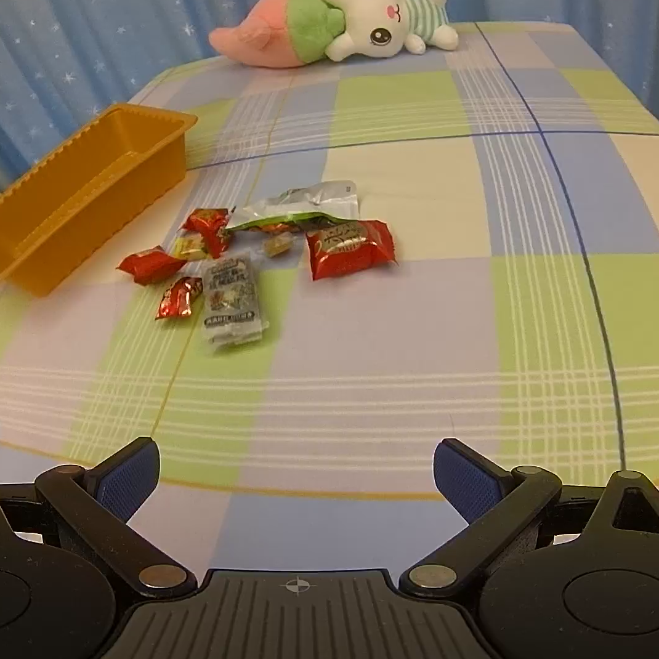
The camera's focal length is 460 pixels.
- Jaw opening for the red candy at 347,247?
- 3.5 centimetres
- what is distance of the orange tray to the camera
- 39.2 centimetres
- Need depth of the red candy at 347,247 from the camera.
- 31.7 centimetres
